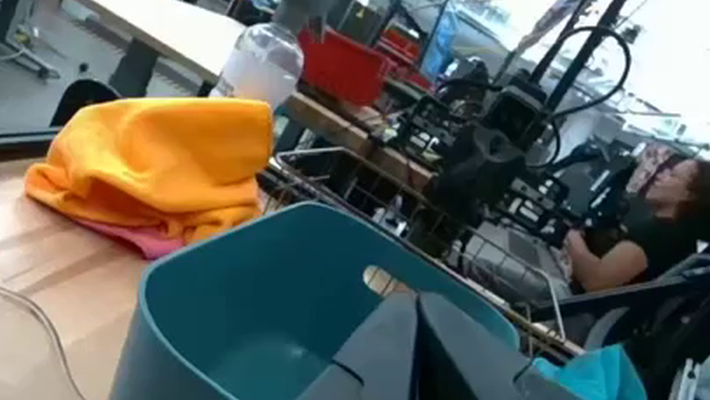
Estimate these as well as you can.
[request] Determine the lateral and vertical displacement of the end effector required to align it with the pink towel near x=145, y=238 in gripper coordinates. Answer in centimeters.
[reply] Left by 19.7 cm and down by 11.7 cm.
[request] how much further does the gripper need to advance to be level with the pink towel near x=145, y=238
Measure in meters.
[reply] 0.340 m.
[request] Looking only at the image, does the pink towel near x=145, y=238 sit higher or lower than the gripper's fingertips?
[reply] Higher.
